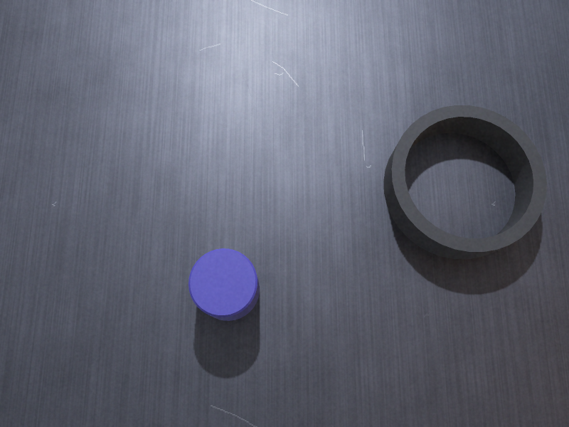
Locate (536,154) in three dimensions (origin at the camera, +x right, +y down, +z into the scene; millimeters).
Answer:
(151, -35, 305)

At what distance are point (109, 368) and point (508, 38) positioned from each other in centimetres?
33.7

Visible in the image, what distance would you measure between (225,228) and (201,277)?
5.0cm

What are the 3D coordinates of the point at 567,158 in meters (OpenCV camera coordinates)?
(0.183, -0.036, 0.330)

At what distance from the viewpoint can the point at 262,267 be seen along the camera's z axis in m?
0.309

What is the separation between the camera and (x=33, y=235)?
12.31 inches

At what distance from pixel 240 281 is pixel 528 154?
186 millimetres

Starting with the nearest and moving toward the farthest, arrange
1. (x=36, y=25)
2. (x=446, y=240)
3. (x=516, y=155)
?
1. (x=446, y=240)
2. (x=516, y=155)
3. (x=36, y=25)

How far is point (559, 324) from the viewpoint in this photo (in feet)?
0.992

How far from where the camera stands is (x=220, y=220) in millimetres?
317

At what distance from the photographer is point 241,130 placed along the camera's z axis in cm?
33.2

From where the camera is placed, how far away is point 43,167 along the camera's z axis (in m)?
0.324

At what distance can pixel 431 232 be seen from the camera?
0.956 ft

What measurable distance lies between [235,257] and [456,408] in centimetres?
15.2

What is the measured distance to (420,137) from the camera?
1.058ft

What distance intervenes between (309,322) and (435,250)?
0.086 meters

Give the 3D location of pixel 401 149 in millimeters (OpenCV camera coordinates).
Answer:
(70, -38, 305)

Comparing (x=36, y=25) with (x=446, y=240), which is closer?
(x=446, y=240)

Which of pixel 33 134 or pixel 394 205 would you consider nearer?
pixel 394 205

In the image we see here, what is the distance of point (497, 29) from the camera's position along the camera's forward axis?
354mm

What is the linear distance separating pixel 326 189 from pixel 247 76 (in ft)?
0.311

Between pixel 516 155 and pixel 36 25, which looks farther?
pixel 36 25

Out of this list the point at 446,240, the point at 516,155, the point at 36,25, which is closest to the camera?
the point at 446,240
